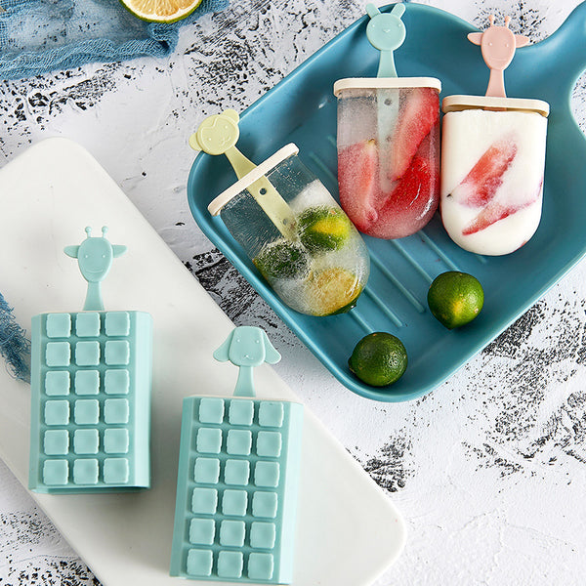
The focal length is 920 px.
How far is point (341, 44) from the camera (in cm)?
56.3
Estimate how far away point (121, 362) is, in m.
0.497
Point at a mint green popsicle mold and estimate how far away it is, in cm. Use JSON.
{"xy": [91, 390], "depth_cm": 49.6}
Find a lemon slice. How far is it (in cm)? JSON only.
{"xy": [333, 291], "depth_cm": 54.6}
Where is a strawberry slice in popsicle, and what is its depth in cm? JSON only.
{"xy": [359, 183], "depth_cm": 55.5}
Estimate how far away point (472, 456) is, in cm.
57.6
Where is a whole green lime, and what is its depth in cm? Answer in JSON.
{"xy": [379, 359], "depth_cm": 53.0}
